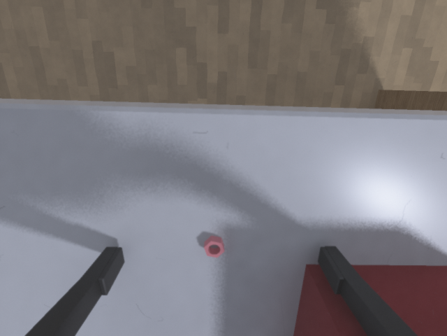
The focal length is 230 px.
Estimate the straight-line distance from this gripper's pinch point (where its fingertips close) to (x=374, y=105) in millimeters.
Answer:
1026

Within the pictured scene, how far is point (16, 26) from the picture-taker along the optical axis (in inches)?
31.58

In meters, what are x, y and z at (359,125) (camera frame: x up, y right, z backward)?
(0.019, 0.062, -0.105)

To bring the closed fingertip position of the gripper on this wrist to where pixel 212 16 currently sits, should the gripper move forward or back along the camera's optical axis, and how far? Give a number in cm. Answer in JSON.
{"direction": "forward", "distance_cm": 67.6}

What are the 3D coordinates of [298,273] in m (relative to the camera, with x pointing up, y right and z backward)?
(-0.062, 0.044, -0.134)

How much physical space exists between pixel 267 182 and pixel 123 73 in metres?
0.914

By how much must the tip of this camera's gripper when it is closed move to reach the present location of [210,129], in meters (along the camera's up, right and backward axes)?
(0.064, -0.005, 0.019)

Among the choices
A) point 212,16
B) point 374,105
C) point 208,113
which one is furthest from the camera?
point 374,105

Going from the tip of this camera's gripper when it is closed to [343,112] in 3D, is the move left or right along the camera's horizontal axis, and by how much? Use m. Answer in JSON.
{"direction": "right", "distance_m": 0.056}

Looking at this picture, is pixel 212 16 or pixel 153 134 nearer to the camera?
pixel 153 134

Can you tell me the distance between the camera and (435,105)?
0.651 m

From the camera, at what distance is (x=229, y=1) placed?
0.784 metres

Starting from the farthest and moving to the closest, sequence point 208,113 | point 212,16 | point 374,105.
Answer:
point 374,105 → point 212,16 → point 208,113

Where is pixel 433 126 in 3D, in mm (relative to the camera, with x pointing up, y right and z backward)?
(19, 97, -106)

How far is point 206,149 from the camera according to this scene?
0.355 feet

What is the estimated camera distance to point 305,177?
4.47 inches

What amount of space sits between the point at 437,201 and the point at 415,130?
4.3cm

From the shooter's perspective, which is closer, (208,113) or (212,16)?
(208,113)

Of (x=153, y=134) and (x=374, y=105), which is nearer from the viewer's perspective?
(x=153, y=134)

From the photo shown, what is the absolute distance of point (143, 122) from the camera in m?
0.104

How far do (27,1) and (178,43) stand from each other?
0.518m

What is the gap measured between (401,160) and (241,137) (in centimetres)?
7.9

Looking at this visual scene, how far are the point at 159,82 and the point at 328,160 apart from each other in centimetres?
87.3

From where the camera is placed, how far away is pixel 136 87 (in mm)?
874

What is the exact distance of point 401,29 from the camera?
0.819 metres

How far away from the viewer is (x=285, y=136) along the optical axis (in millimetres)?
107
